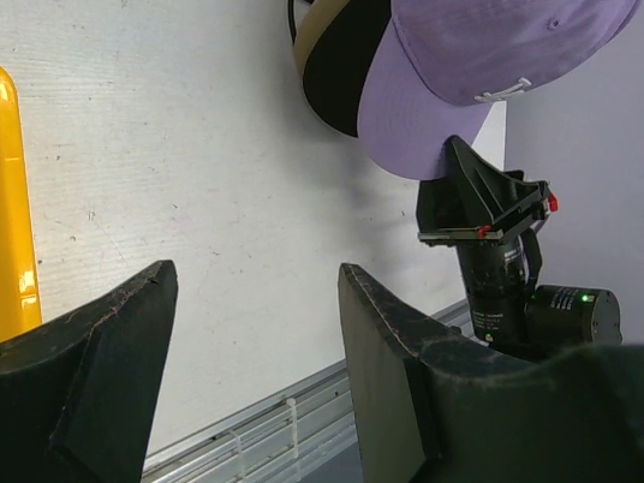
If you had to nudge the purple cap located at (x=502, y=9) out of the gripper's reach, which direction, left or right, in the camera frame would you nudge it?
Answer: right
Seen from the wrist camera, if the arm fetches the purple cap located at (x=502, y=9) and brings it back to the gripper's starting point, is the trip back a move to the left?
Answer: yes
